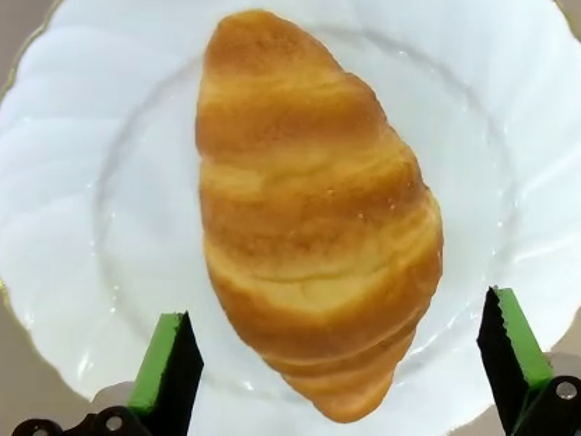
Query: Does the width of the bread exceed 9 centimetres? (Y/N)
Result: N
Query: What displacement of the round white plate at pixel [474, 63], in camera-frame left/right, up/down and forward/back, would make it coincide with the bread at pixel [321, 222]?
Result: left: 5 centimetres, then down: 4 centimetres, then back: 2 centimetres
